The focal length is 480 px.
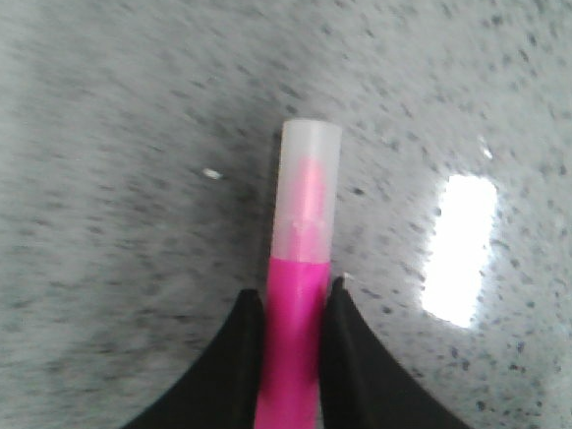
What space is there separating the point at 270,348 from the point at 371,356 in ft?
0.091

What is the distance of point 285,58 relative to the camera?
0.141 metres

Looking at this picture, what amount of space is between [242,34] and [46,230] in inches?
3.25

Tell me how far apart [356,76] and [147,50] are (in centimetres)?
6.3

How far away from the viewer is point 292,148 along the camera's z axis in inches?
4.34

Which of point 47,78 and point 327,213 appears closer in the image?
point 327,213

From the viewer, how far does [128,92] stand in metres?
0.146

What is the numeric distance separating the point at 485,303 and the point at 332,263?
0.142 feet

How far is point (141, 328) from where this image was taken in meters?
0.145

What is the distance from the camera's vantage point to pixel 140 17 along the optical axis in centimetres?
14.5

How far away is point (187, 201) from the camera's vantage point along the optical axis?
5.67 inches

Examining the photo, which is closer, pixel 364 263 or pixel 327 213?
pixel 327 213

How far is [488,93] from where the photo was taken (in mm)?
135

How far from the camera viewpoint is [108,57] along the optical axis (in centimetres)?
14.6

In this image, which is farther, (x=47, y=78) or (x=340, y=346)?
(x=47, y=78)

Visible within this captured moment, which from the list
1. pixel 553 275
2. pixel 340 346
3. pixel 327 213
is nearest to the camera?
pixel 340 346

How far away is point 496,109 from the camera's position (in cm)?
13.5

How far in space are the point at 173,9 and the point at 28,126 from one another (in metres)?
0.056

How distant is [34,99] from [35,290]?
57 millimetres

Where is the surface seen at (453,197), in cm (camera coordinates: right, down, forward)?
(4.7, -0.5, 13.6)

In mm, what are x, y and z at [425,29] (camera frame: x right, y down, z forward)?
(40, -53, 137)

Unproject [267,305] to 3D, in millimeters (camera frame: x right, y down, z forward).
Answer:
(-4, 20, 107)

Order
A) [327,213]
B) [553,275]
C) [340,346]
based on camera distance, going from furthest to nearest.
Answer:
[553,275], [327,213], [340,346]
